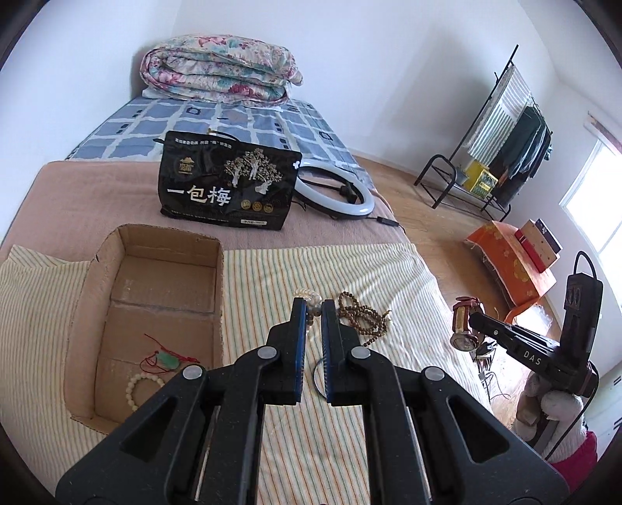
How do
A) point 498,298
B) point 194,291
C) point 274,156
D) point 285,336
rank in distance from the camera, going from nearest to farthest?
point 285,336, point 194,291, point 274,156, point 498,298

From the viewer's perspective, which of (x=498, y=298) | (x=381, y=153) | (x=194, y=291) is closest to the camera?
(x=194, y=291)

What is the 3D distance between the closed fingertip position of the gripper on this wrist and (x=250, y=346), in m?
0.198

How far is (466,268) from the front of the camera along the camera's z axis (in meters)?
1.346

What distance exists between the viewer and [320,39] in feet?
3.656

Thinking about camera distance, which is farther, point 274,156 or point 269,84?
point 269,84

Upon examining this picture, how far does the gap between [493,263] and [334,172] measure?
140.7 cm

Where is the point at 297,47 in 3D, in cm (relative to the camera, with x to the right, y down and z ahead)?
(-9.4, -125.2, 113.7)

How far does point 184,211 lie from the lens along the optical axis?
0.375 meters

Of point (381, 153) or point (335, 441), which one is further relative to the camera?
point (381, 153)

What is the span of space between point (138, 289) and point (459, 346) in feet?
1.280

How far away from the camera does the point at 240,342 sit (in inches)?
11.12

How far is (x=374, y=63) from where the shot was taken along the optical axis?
1.296m

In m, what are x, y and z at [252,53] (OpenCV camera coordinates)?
(-0.250, -0.804, 0.747)

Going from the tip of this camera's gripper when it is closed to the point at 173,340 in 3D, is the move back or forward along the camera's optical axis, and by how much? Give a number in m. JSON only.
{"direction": "forward", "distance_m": 0.112}

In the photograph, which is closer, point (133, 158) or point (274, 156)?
point (274, 156)

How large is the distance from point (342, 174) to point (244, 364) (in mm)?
679

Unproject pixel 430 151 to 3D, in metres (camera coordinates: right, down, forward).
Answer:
(1.138, -0.899, 1.987)

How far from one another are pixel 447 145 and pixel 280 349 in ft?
8.308

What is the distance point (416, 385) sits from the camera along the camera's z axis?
0.060m

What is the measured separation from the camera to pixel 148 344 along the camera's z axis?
0.224m

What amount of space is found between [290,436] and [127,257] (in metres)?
0.334

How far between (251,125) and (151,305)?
0.772 m

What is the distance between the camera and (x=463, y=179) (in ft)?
5.739

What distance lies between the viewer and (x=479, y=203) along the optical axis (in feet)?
8.163

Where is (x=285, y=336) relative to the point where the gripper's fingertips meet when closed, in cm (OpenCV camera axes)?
(-1.0, 0.0, -4.5)

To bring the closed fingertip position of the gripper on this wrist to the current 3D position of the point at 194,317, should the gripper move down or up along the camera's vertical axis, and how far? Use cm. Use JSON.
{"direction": "down", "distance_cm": 6.0}
